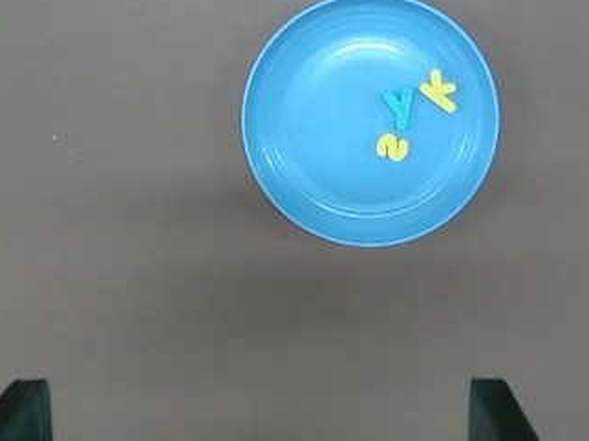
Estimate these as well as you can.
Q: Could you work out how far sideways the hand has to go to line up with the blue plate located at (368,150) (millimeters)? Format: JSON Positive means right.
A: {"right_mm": 58}
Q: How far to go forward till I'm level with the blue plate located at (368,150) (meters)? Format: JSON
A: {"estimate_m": 0.404}
